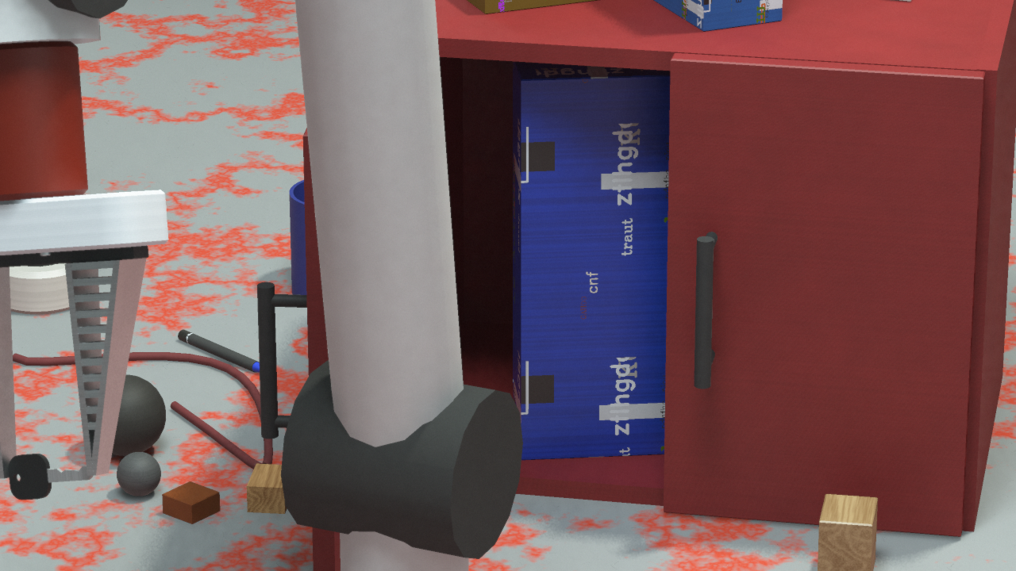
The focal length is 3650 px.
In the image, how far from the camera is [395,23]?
1.980m

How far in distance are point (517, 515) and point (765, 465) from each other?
0.563ft

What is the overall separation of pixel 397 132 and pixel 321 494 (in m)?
0.241

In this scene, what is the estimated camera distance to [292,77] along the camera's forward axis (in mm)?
3331

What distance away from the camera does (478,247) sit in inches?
107.30

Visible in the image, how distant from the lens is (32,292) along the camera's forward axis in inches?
109.71

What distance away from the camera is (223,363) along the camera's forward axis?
2691mm

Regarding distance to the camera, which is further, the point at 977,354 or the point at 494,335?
the point at 494,335

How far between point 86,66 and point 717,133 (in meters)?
1.140

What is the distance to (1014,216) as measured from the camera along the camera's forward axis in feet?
9.821

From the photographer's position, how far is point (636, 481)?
2481 mm

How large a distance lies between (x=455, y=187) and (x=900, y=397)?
1.430 ft

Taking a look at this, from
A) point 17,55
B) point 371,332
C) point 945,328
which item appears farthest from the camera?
point 945,328

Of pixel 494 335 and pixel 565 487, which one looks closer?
pixel 565 487

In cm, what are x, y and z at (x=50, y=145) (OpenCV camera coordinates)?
(-21.9, -6.7, 174.4)

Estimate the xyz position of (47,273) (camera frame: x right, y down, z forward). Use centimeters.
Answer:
(-35.2, -0.9, 278.5)

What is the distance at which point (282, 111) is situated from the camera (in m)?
3.242
